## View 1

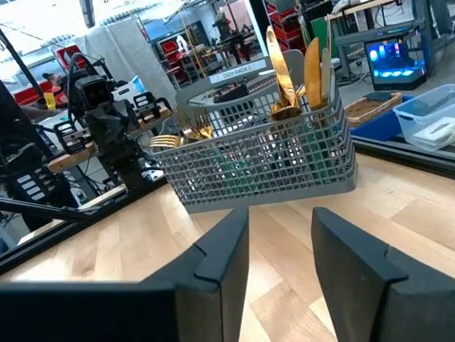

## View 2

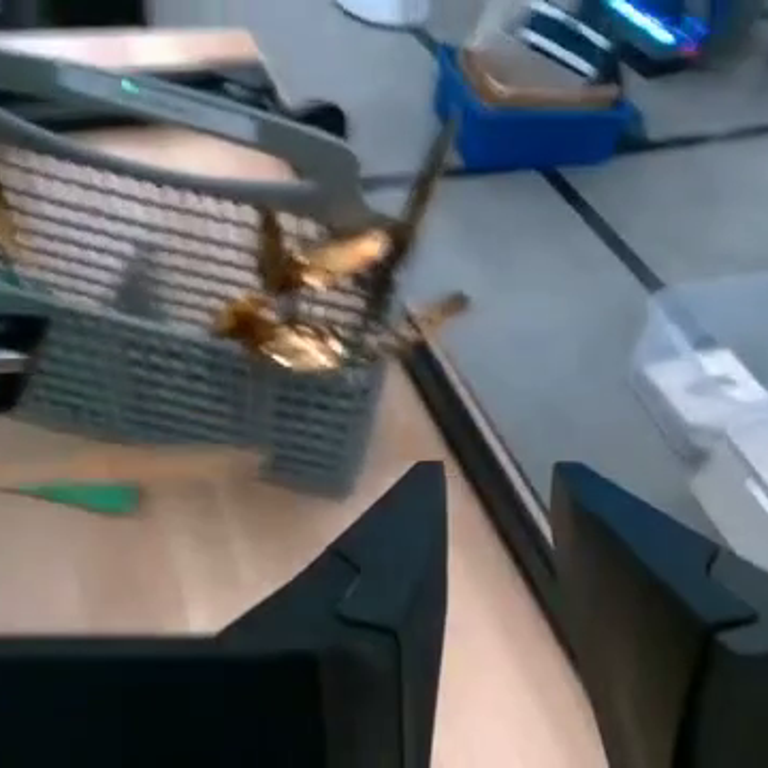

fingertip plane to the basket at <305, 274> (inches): 11
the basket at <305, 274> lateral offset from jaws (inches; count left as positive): +3
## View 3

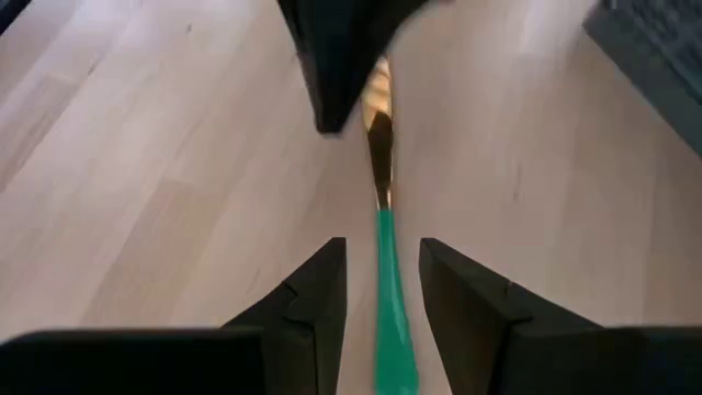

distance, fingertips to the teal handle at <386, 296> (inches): 4
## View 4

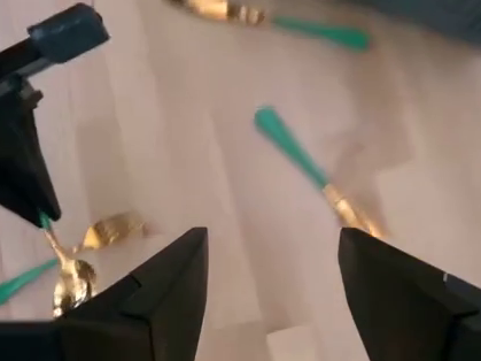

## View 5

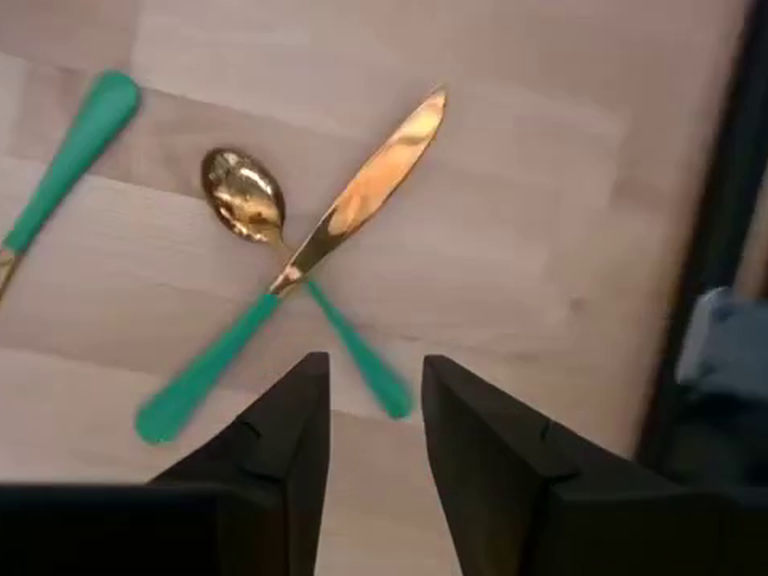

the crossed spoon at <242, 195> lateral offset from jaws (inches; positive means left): +2
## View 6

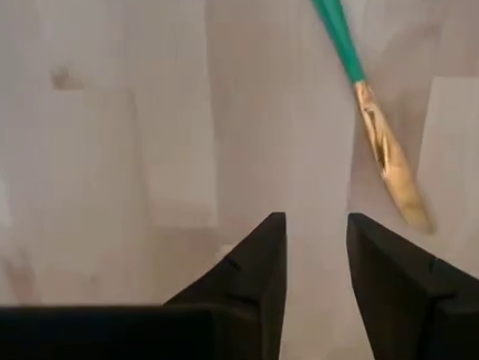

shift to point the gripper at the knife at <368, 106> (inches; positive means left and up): [-2, +0]
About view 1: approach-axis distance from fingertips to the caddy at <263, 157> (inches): 13
